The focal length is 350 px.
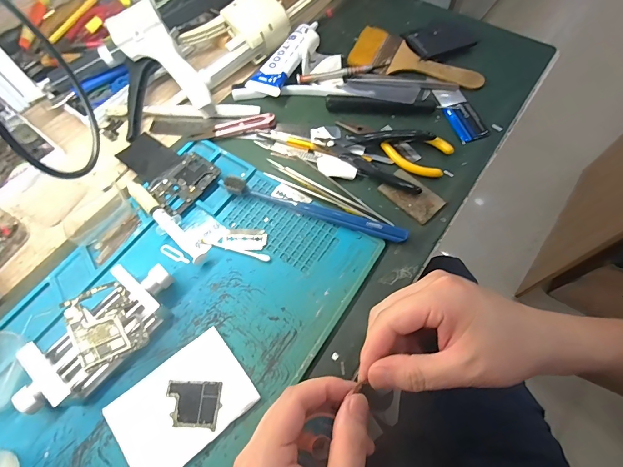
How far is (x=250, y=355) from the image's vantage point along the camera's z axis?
29.1 centimetres

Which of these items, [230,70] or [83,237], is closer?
[83,237]

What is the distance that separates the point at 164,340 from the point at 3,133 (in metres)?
0.192

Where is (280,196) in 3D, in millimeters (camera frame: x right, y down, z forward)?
(-32, -39, 359)

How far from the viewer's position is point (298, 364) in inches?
11.27

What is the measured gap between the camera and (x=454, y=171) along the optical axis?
14.51 inches

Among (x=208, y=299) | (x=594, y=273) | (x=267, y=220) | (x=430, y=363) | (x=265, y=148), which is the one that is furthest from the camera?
(x=594, y=273)

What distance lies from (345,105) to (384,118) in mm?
48

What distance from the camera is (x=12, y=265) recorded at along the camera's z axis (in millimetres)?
340

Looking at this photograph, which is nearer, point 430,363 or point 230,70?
point 430,363

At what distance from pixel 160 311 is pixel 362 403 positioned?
7.47 inches

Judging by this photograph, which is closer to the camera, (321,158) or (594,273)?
(321,158)

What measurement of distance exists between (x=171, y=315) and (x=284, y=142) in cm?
21.5

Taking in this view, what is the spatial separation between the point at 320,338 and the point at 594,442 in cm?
98.6

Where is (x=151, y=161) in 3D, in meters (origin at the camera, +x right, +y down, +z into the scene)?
(-0.175, -0.079, 0.382)

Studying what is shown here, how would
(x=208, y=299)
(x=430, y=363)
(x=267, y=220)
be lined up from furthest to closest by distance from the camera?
(x=267, y=220) → (x=208, y=299) → (x=430, y=363)

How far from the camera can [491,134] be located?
38.4 cm

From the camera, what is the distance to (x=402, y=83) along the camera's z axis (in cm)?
42.0

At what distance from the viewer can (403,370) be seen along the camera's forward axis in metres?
0.217

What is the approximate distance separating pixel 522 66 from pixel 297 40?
28.4cm

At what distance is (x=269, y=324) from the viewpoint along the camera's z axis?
0.991 feet

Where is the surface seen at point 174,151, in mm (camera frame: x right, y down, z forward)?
(-152, -92, 387)

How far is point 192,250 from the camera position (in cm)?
32.7
